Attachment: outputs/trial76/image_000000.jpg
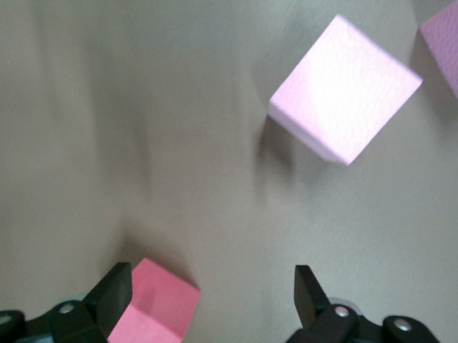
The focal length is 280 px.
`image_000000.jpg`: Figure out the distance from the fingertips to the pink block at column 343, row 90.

5.2 inches.

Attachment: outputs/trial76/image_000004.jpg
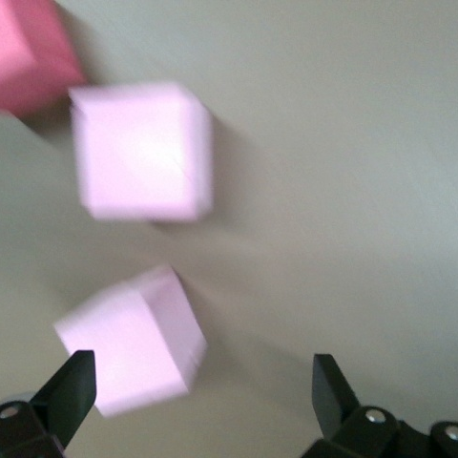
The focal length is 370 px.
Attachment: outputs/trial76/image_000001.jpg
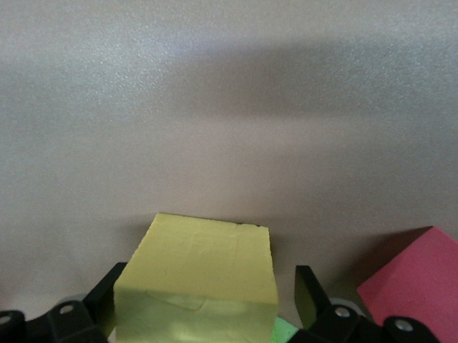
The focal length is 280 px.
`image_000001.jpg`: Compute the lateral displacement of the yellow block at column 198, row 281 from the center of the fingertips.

Probably 0.1 inches left.

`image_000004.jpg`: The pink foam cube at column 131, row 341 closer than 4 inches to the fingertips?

yes

